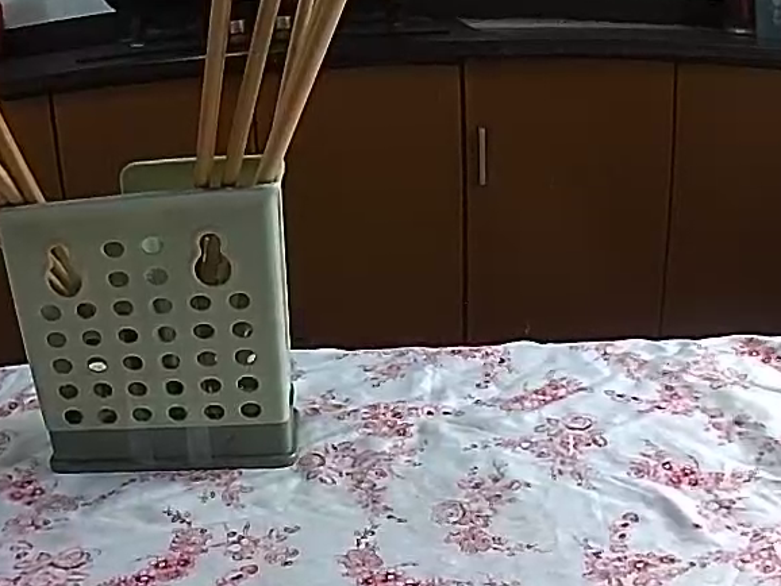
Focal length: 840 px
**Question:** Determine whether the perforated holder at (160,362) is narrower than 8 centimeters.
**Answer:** no

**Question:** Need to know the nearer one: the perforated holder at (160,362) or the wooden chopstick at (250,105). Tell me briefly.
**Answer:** Going with the wooden chopstick.

